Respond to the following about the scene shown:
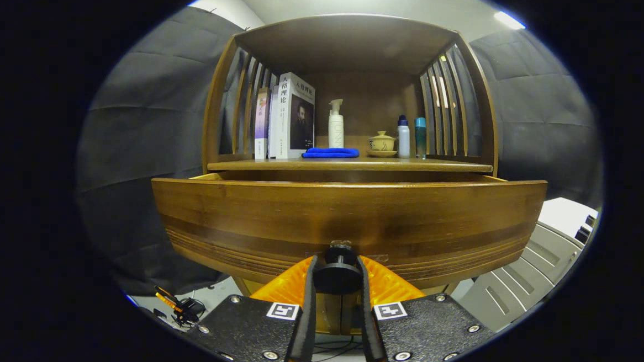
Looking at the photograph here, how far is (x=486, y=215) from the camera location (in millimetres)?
125

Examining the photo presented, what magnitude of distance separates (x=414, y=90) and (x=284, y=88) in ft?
1.504

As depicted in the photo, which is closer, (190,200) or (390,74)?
(190,200)

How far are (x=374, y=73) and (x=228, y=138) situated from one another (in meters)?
0.724

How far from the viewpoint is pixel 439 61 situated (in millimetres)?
313

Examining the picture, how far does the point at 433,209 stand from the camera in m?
0.135

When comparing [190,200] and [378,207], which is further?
[190,200]

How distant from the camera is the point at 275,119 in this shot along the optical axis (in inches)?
17.38

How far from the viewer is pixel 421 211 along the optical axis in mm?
137

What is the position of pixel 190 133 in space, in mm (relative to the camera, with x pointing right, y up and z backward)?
(-705, 284, -740)

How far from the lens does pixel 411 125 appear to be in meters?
0.551

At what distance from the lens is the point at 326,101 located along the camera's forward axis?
0.578 m

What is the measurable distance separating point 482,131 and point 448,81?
0.219 metres

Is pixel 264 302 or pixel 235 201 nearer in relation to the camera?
pixel 264 302

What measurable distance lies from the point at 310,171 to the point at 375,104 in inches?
17.35

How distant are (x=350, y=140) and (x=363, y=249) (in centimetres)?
50.3

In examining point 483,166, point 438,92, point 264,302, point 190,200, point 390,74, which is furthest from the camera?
point 390,74

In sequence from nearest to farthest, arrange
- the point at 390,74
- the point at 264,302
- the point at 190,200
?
the point at 264,302 < the point at 190,200 < the point at 390,74

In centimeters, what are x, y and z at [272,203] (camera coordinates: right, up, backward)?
(-4.3, -2.2, -14.9)

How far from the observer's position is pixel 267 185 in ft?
0.483

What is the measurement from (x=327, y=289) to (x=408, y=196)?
10.4 centimetres

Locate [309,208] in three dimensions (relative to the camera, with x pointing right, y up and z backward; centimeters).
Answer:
(-1.0, -2.6, -14.6)

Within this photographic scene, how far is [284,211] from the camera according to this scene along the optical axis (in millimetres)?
149
